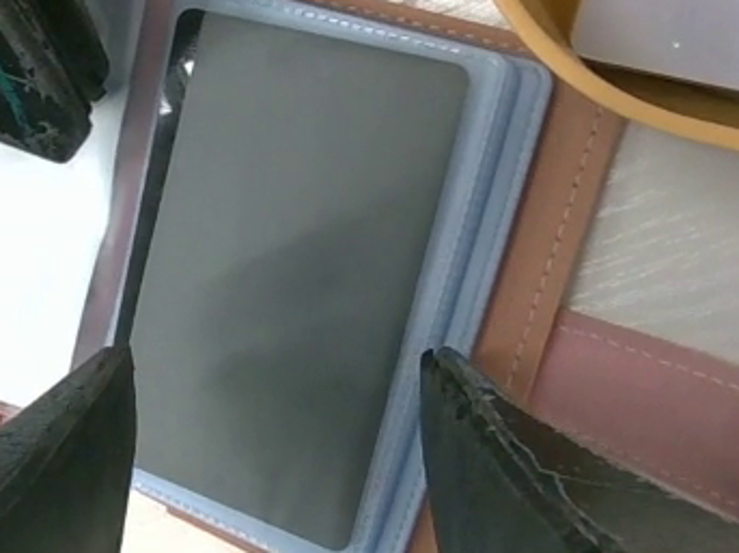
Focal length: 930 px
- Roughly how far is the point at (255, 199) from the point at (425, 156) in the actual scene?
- 32 mm
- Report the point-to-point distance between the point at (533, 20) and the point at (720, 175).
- 53 mm
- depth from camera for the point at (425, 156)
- 153 mm
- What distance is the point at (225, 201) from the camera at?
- 167 mm
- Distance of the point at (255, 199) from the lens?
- 165 mm
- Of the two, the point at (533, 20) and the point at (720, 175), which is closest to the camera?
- the point at (533, 20)
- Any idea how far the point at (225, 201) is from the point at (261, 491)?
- 53 mm
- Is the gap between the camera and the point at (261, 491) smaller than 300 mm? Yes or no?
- yes
